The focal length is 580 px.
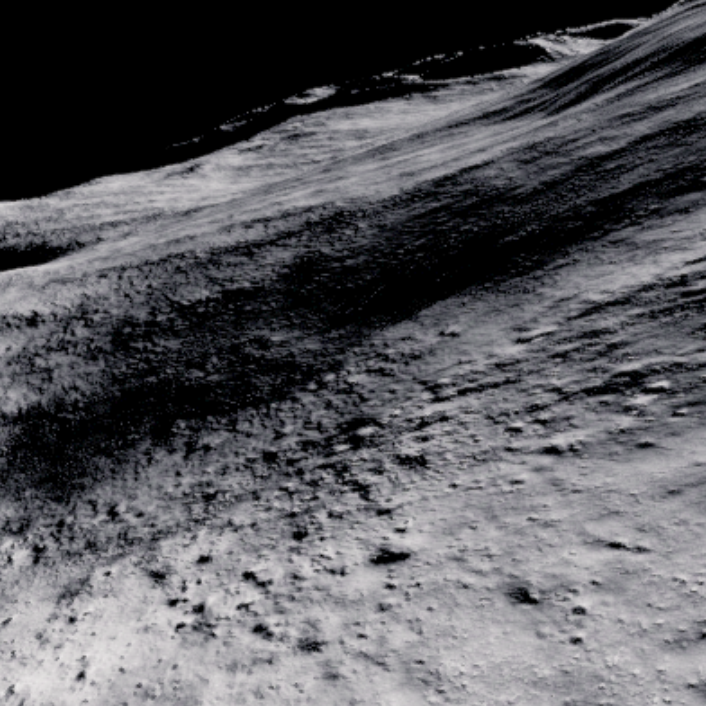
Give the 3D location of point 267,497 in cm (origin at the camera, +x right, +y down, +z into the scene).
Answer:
(-364, 645, 2542)

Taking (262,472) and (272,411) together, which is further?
(272,411)

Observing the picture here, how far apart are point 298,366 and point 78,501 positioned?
17285 mm

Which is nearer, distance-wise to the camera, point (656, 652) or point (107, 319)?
point (656, 652)

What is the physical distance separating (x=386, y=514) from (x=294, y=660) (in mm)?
5949

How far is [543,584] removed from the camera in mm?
10467

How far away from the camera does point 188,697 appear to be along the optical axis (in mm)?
12894

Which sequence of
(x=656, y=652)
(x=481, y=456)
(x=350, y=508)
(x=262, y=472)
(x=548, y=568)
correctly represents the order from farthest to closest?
1. (x=262, y=472)
2. (x=350, y=508)
3. (x=481, y=456)
4. (x=548, y=568)
5. (x=656, y=652)

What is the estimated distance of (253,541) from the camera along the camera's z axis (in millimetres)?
21278

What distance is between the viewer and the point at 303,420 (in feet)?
112

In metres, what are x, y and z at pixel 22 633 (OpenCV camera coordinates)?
(-12.82, 11.14, 23.60)

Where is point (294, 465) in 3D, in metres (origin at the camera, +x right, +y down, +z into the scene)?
(-2.69, 5.51, 27.85)

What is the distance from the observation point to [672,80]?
73.9 m

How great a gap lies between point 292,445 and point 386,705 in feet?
71.9

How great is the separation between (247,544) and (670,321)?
1756 cm

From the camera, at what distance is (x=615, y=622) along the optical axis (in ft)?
28.3

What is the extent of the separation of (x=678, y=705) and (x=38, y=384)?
67.8 metres

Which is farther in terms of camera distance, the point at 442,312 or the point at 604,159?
the point at 604,159

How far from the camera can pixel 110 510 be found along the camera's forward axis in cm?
3654

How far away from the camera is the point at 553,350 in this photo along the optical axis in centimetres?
2361

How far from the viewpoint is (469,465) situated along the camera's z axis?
58.1 feet

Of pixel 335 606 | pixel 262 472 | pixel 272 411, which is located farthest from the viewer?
pixel 272 411

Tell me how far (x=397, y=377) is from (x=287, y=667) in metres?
21.5
